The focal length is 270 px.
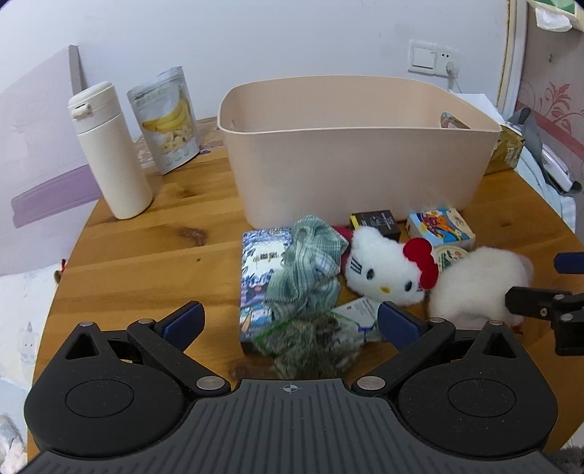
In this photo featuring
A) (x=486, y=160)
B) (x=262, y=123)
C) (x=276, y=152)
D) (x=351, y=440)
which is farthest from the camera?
(x=262, y=123)

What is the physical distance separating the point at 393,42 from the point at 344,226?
1.833ft

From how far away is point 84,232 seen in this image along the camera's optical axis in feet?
1.020

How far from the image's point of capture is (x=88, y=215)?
1.758 ft

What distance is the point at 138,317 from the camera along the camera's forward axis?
0.712 ft

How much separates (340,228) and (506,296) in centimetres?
15.7

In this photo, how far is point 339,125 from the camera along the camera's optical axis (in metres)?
0.380

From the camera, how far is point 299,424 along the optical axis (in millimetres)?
47

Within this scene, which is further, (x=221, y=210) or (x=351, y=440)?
(x=221, y=210)

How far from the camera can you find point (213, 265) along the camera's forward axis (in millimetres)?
257

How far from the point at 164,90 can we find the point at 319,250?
13.85 inches

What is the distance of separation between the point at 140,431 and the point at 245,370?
155mm

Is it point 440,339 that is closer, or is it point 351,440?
point 351,440

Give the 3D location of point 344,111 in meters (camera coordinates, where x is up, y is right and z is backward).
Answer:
(0.189, 0.079, -0.365)

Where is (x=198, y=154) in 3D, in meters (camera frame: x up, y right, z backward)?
(0.144, -0.156, -0.431)

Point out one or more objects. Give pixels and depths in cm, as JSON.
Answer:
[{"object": "large beige plastic tub", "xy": [357, 153], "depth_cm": 20.1}, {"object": "silver banana-chip pouch", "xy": [166, 120], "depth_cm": 35.9}, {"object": "cream insulated bottle", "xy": [109, 153], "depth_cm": 25.4}, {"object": "colourful cartoon tissue pack", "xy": [440, 228], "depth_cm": 24.3}, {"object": "blue-and-white printed packet", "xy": [261, 269], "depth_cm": 22.1}, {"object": "green checked fabric scrunchie", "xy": [310, 262], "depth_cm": 17.3}]

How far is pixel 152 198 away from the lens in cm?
34.1

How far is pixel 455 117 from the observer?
29.1 cm
